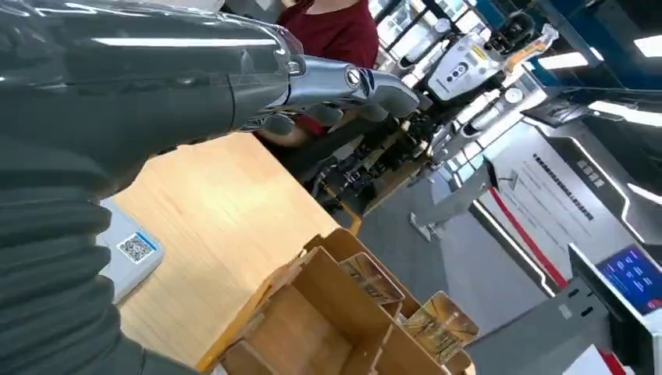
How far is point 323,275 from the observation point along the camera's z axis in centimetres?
30.4

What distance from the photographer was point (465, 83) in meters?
1.736

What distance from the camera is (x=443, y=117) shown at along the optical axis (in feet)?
6.184

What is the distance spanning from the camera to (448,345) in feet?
1.031

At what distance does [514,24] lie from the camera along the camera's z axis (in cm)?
170.5

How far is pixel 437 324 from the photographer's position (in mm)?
314

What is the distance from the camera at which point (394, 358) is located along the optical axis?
315mm

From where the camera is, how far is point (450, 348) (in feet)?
1.031

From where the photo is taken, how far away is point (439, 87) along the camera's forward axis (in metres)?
1.779
